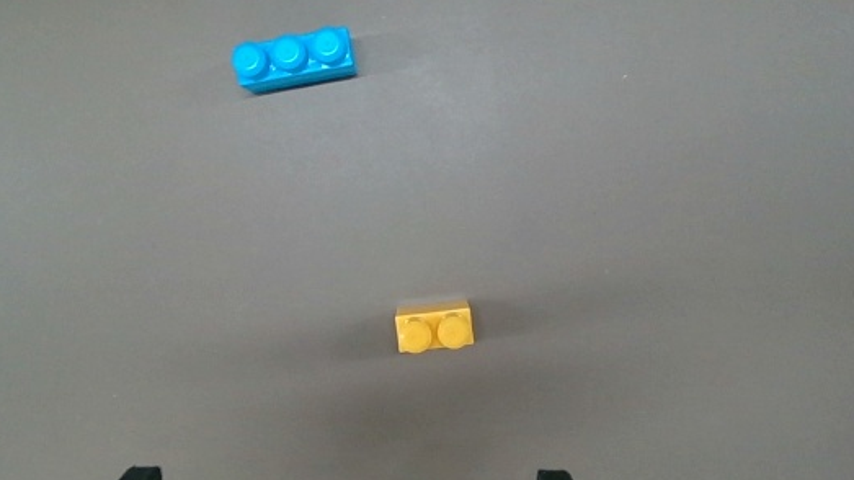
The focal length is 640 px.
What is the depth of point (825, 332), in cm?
54.8
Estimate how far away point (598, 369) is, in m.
0.558
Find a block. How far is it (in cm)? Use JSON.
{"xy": [291, 59], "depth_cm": 49.8}
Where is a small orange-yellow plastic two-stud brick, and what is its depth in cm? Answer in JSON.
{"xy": [436, 327], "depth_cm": 52.0}
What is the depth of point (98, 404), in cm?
57.8
